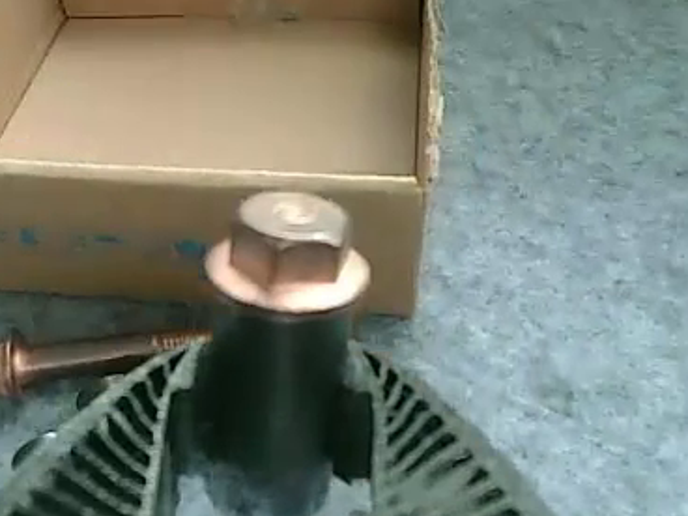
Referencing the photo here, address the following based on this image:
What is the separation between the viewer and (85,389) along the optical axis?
23.4 cm

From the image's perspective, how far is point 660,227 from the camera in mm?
267

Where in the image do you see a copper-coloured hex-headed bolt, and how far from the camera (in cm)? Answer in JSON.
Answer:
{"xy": [288, 255], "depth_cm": 10.1}

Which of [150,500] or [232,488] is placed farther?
[232,488]

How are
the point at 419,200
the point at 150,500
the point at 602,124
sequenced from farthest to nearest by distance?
1. the point at 602,124
2. the point at 419,200
3. the point at 150,500

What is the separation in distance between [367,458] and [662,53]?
0.268m

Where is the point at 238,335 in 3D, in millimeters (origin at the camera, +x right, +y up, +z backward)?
(-13, -10, -106)

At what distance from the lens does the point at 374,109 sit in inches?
12.12

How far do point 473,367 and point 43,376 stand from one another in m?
0.118

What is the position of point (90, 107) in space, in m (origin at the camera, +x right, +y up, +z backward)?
(-0.096, 0.057, -0.316)

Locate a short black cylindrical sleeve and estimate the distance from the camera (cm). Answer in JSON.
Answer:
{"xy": [268, 343], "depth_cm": 10.4}

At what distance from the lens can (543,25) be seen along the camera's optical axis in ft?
1.124

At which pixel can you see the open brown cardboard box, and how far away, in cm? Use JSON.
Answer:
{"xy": [81, 230], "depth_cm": 22.9}

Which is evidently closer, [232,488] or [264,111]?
[232,488]

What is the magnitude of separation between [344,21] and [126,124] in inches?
3.88

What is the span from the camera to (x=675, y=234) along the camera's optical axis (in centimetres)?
26.5

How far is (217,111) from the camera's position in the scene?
1.020 feet

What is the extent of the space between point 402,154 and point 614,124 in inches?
3.03

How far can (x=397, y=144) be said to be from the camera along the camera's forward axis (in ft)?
0.968

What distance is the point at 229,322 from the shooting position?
0.107m
